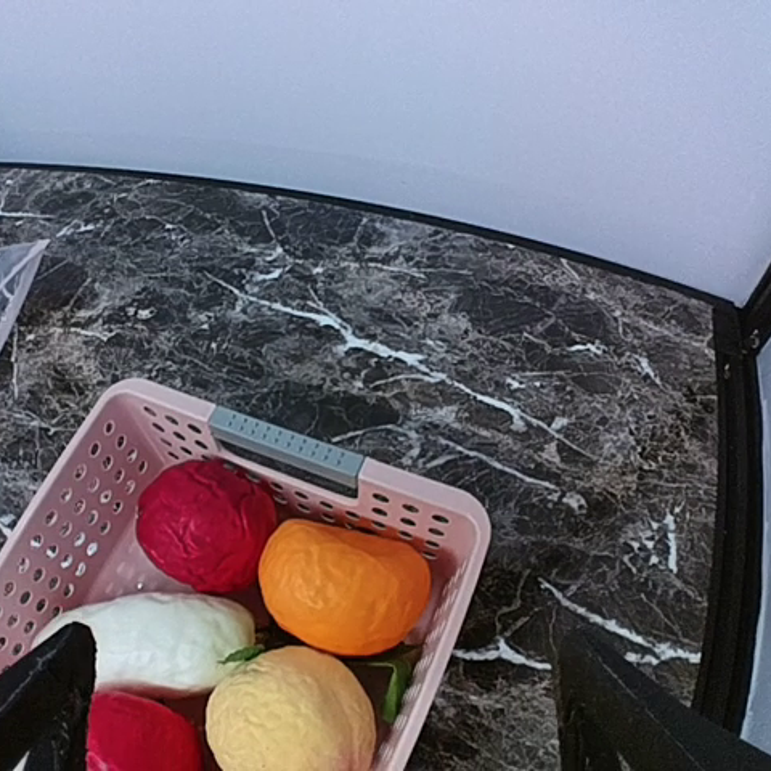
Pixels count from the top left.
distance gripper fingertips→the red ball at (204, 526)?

167 mm

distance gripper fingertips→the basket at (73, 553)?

235 mm

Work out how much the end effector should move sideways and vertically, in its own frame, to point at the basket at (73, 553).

141 mm to the left; 116 mm down

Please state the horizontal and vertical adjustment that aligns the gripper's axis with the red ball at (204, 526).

57 mm to the left; 80 mm down

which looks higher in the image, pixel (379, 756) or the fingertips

the fingertips

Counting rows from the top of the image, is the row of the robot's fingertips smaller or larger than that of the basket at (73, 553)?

larger

